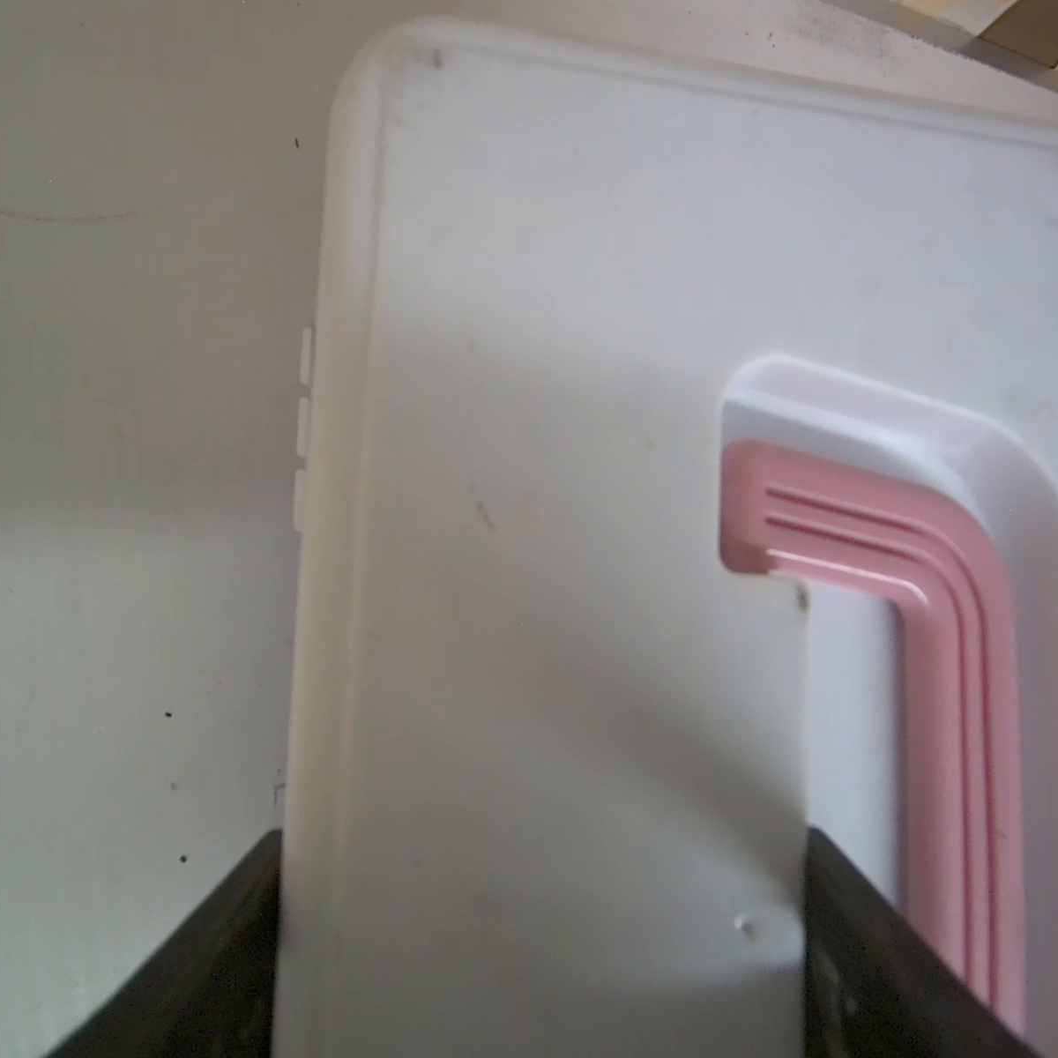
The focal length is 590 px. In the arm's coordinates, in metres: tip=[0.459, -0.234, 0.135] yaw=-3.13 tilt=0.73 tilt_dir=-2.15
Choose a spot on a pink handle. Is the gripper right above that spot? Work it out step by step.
Pink handle: at (961, 642)
Going straight down, the gripper lands at: (381, 730)
Offset right in the picture ≈ 0.065 m
Offset up in the picture ≈ 0.032 m
Picture right, in the arm's axes = (cos(yaw), sin(yaw)) = (cos(-3.13), sin(-3.13)) = (-1.000, -0.012)
Picture up, in the arm's axes = (-sin(yaw), cos(yaw)) = (0.012, -1.000)
Move = offset right × picture right + offset up × picture up = 0.065 × (-1.000, -0.012) + 0.032 × (0.012, -1.000) = (-0.065, -0.033) m
Goal = tip + move = (0.459, -0.234) + (-0.065, -0.033) = (0.394, -0.267) m
Distance to move = √((-0.065)² + (-0.033)²) = 0.073 m
Lined up (within 0.02 m)? 0.073 ≥ 0.02, so no
